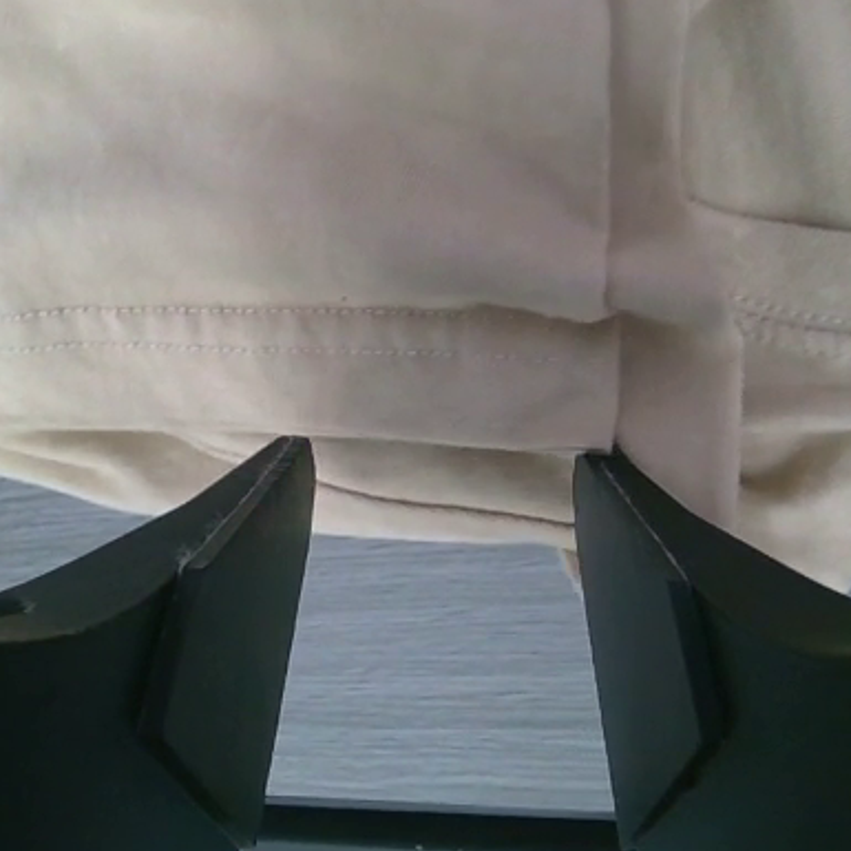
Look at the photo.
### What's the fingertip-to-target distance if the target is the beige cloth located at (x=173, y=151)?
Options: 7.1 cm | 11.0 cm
7.1 cm

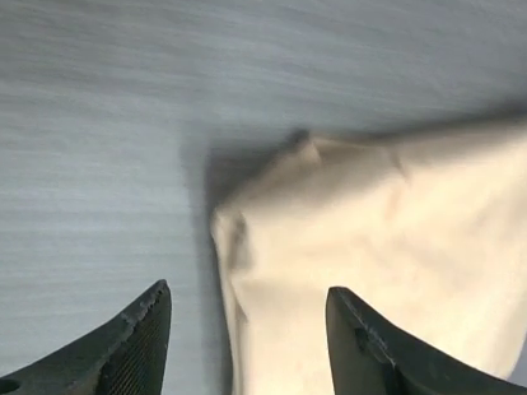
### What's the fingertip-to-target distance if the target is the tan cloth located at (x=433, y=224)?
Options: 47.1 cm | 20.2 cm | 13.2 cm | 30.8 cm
20.2 cm

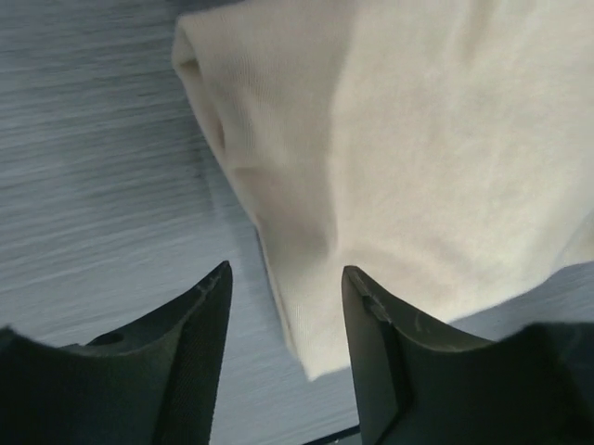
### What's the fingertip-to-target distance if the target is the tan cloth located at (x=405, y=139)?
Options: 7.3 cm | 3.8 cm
7.3 cm

